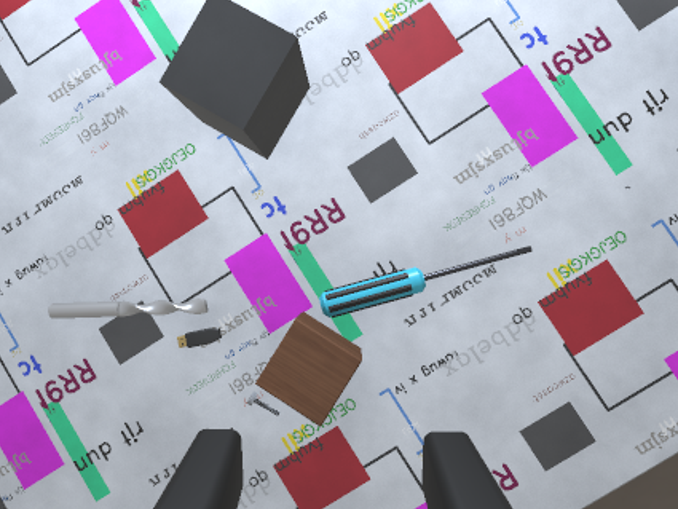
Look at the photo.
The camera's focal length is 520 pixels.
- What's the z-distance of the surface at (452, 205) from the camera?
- 369 millimetres
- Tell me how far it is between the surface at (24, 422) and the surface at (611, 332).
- 425 millimetres
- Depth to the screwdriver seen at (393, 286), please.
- 351 millimetres
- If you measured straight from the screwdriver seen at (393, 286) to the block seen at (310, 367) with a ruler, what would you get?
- 79 millimetres
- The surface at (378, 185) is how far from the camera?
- 370 millimetres
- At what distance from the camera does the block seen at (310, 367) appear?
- 321 millimetres
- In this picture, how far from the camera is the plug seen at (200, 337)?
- 364 millimetres
